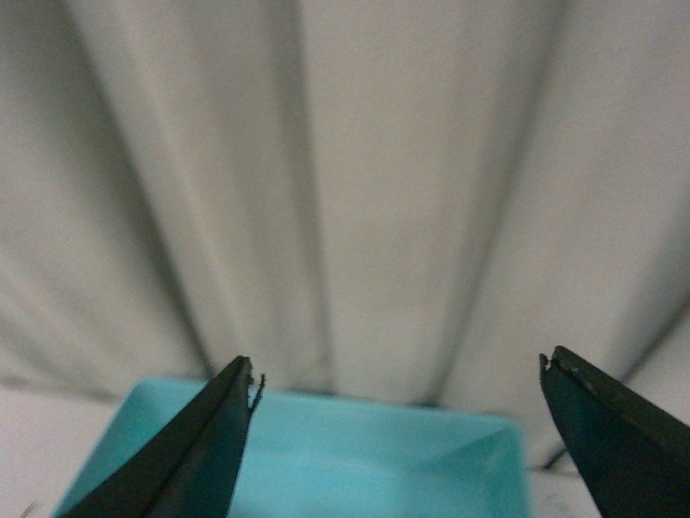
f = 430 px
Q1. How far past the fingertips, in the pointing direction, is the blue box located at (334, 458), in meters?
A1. 0.165 m

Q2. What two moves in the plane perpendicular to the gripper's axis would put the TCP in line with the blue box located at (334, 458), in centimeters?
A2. left: 1.9 cm, down: 26.8 cm

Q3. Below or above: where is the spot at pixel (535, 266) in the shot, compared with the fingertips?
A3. above

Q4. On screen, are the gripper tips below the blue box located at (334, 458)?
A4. no

